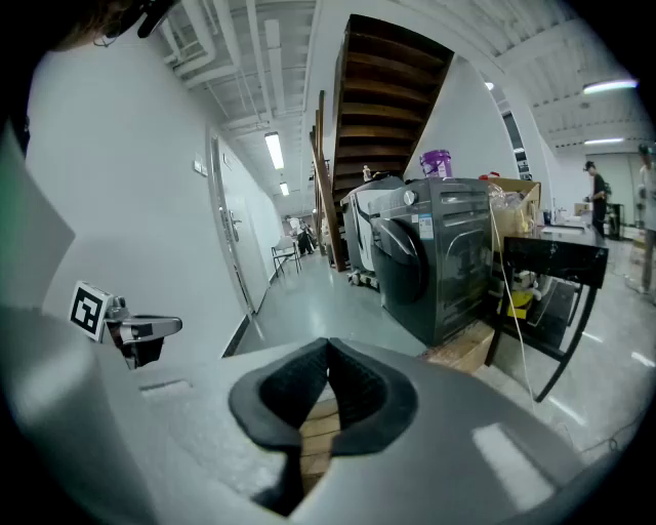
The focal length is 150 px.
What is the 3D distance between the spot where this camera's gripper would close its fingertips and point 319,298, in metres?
1.659

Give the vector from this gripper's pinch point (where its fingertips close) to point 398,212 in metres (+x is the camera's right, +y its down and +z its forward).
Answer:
(0.354, -0.309, 0.611)

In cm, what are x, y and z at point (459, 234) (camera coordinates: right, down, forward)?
(58.5, -13.2, 56.7)

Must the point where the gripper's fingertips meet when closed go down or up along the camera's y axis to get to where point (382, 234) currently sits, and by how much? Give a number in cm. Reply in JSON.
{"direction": "up", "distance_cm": 21.9}

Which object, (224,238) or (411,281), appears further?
(224,238)

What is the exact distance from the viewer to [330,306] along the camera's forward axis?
4.970 feet

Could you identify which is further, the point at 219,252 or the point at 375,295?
the point at 375,295

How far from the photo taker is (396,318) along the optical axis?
102.0 cm

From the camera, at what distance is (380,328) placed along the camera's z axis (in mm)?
1009

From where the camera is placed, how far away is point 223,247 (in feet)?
4.232

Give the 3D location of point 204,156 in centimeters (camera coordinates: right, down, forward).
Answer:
(-116.4, -100.7, 104.1)

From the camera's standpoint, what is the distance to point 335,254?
2481 mm

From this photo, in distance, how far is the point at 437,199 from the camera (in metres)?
0.513

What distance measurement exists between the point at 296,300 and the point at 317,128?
2316 mm

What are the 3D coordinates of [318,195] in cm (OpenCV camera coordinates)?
(-22.0, -141.7, 304.1)

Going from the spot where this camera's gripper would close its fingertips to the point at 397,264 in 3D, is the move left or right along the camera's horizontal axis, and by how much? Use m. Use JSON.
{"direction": "right", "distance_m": 0.368}

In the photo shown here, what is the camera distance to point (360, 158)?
1918 millimetres

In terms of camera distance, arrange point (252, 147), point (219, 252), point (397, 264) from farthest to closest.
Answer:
1. point (252, 147)
2. point (219, 252)
3. point (397, 264)

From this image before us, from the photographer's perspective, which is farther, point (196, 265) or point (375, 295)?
point (375, 295)

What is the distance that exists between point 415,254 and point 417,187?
286 mm

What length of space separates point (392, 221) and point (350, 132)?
1508 millimetres

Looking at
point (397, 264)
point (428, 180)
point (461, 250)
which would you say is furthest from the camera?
point (397, 264)

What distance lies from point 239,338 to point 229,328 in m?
0.168

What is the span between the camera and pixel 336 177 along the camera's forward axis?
212.7 cm

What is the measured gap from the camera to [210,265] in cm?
104.8

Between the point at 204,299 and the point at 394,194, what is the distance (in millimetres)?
1336

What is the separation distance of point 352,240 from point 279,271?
2321 mm
